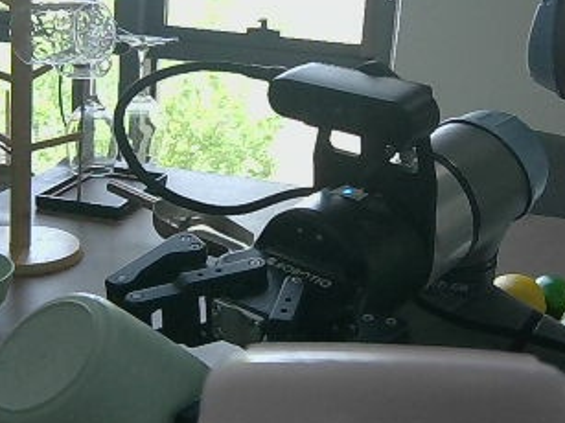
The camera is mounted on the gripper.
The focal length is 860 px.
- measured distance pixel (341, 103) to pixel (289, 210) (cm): 6.3
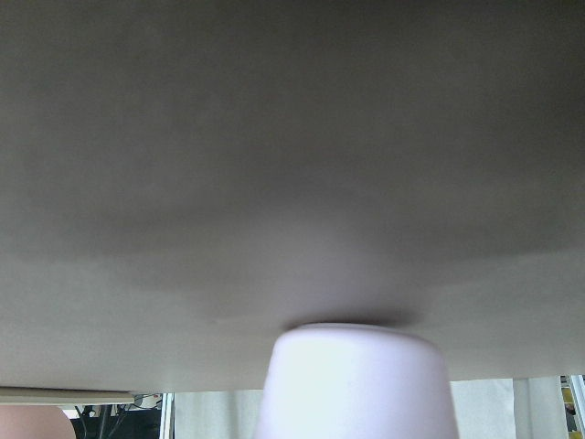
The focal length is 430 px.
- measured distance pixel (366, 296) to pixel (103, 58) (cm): 8.4
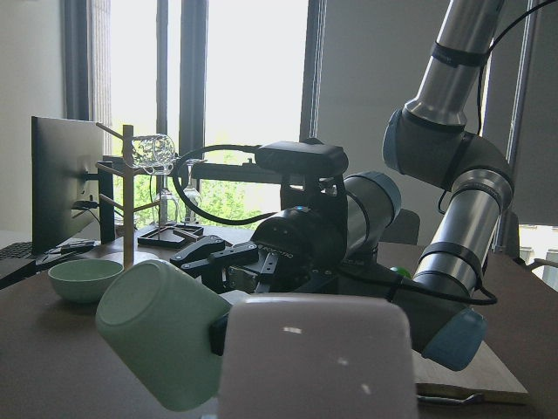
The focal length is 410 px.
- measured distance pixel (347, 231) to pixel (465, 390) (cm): 31.1
